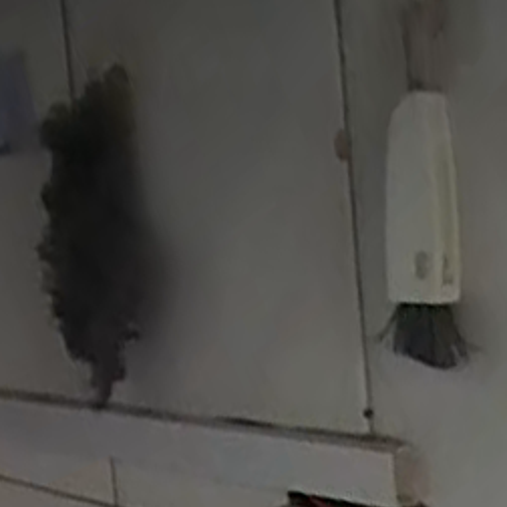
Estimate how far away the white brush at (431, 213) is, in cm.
44.2
